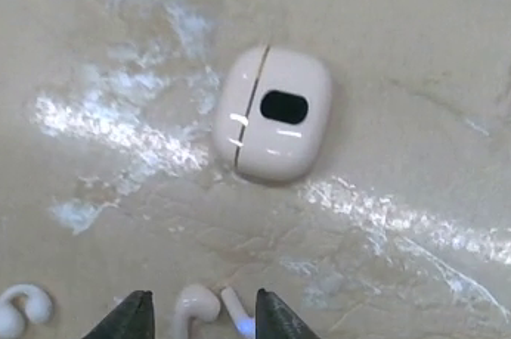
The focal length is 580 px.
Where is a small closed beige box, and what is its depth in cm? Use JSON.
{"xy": [273, 112], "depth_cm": 22.9}
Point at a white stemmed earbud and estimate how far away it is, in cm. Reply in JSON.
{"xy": [194, 311], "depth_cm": 24.0}
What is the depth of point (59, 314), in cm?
26.5
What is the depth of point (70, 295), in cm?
26.5
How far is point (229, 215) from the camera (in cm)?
25.3
